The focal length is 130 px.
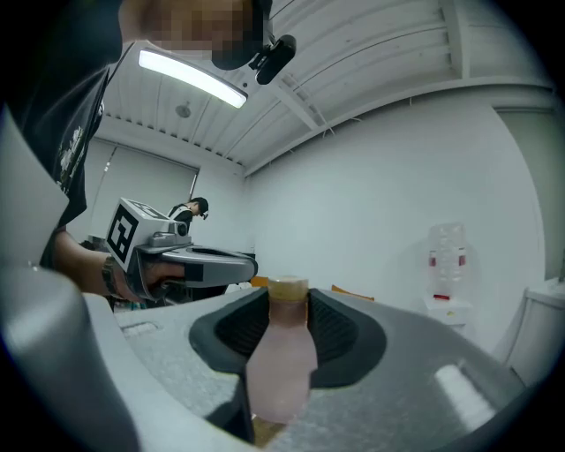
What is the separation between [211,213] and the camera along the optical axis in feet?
8.128

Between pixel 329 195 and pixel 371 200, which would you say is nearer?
pixel 371 200

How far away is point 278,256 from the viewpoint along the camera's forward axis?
1.933 metres

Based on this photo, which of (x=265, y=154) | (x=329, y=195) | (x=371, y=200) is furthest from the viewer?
(x=265, y=154)

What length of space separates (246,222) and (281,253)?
1232 millimetres

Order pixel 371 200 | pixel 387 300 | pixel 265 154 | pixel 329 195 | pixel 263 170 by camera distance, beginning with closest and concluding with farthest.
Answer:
1. pixel 387 300
2. pixel 371 200
3. pixel 329 195
4. pixel 265 154
5. pixel 263 170

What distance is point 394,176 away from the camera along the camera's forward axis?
1.029 metres

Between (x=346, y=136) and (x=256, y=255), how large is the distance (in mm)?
2321

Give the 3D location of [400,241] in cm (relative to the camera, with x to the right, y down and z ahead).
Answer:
(100.8, 15.0, 92.9)

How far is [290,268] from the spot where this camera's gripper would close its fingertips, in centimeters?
171.9

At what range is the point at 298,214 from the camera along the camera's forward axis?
71.22 inches

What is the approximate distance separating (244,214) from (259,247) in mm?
943

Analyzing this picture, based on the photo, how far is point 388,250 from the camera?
3.236 feet

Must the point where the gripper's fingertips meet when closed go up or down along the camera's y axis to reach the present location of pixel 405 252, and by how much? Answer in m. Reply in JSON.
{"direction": "down", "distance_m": 0.183}

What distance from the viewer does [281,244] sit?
1950 mm

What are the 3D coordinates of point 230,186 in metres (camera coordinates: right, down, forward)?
(-1.169, -0.831, 2.785)

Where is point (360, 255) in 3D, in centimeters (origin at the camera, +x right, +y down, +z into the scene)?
(74.2, 30.3, 116.2)

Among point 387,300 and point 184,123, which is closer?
point 387,300

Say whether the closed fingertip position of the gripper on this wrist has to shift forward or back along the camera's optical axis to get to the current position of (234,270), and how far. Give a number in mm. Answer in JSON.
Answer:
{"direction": "forward", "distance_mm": 33}

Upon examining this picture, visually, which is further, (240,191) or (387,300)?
(240,191)

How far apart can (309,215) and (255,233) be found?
47.24 inches

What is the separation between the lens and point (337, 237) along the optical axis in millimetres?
1369

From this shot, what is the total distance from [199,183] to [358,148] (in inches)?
107.37

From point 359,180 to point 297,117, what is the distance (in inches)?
50.89

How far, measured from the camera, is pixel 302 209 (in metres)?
1.784

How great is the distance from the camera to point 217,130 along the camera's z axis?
1.869 metres

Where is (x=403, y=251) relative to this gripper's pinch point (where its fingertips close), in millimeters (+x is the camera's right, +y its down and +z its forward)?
(1027, 177, 786)
